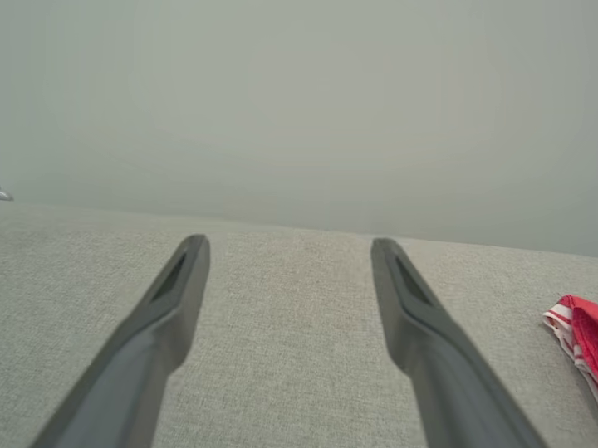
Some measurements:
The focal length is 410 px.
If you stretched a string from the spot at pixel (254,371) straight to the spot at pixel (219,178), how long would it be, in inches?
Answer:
Estimated: 18.9 in.
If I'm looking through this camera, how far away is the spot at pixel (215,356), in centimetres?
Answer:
28.1 cm, roughly.
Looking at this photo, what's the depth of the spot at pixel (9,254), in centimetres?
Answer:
Depth: 38.0 cm.
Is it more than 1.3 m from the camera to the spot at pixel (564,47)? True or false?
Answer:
False.
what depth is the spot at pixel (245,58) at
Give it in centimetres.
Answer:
59.8 cm, roughly.
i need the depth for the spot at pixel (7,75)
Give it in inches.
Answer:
About 26.6 in.
